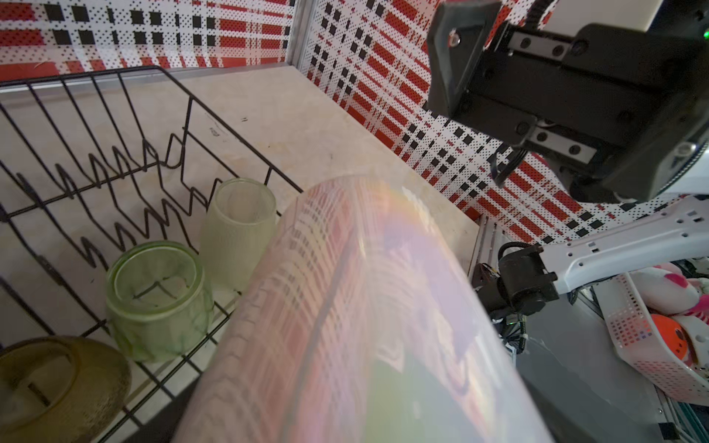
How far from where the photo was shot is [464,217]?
2.222 ft

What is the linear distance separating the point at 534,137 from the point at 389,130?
2.066ft

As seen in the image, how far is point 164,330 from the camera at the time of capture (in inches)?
7.85

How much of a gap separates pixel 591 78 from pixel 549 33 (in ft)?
0.12

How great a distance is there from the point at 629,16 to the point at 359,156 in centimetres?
51.4

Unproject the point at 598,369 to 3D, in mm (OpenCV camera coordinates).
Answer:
(528, 313, 550)

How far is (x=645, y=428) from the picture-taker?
1.665 feet

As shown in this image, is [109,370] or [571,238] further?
[571,238]

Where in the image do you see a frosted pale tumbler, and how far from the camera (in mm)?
[237,230], 230 mm

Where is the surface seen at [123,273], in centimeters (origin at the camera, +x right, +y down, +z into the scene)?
(-18.0, 3.9, 18.9)

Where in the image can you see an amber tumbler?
(57, 383)

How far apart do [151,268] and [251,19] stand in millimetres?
658

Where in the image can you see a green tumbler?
(157, 299)

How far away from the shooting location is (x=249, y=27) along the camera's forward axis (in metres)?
0.62

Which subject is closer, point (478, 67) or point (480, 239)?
point (478, 67)

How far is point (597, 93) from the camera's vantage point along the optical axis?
0.464 ft

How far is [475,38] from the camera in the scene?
0.494ft

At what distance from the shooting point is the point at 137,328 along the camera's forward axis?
187mm

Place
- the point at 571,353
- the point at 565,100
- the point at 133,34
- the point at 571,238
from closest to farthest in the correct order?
the point at 565,100 < the point at 133,34 < the point at 571,353 < the point at 571,238

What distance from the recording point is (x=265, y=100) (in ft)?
1.92
